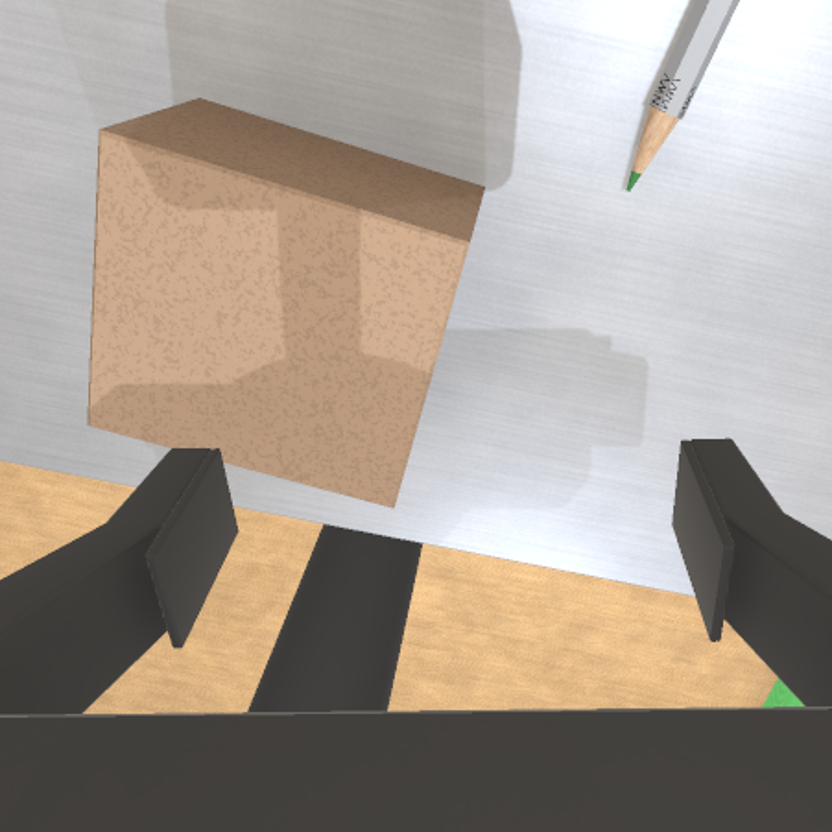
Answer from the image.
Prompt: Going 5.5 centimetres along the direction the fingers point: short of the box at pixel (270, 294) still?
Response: No

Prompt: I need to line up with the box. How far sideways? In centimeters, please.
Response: left by 3.8

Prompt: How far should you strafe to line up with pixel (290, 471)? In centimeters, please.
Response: left by 3.9

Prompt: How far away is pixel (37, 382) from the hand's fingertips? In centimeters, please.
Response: 15.6

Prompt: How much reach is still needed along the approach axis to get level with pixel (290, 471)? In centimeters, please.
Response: 3.3

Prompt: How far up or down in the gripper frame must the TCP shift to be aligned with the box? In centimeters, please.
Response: up by 2.5

